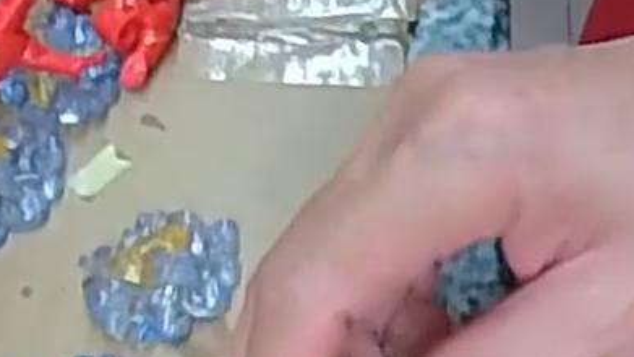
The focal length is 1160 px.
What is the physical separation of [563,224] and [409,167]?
0.097 feet

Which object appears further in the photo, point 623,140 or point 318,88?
point 318,88

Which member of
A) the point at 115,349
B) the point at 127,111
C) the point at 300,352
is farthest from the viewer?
the point at 127,111

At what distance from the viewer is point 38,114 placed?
0.296 meters

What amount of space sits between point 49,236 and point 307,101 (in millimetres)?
74

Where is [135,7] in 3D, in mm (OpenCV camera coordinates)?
(-47, -44, 299)

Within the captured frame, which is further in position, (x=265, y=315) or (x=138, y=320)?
(x=138, y=320)

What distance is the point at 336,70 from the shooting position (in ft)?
1.006

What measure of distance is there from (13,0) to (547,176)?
0.150m

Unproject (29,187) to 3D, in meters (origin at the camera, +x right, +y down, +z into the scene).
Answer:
(-0.072, 0.002, 0.291)

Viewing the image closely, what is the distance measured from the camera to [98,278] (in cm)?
27.6

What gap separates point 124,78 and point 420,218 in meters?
0.139

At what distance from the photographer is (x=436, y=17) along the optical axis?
0.320m

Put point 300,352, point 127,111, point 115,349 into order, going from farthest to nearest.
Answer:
point 127,111 → point 115,349 → point 300,352

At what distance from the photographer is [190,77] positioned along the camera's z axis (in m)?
0.308

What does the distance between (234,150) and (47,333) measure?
0.065 meters

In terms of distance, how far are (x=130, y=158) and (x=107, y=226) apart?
19 mm

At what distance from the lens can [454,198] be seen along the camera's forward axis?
0.187 meters

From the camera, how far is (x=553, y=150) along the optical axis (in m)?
0.189

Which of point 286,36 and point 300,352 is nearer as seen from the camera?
point 300,352

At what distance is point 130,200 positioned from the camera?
0.292 m

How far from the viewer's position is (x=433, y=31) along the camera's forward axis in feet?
1.043

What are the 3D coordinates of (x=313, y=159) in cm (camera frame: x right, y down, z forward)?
(-0.1, -0.5, 29.4)
